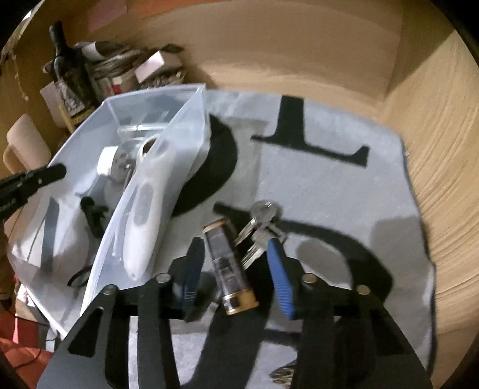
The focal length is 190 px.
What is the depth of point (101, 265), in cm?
7.5
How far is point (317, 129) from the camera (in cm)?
24.0
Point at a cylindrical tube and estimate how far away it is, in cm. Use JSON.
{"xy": [229, 269], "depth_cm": 13.0}
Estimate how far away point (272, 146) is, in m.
0.221
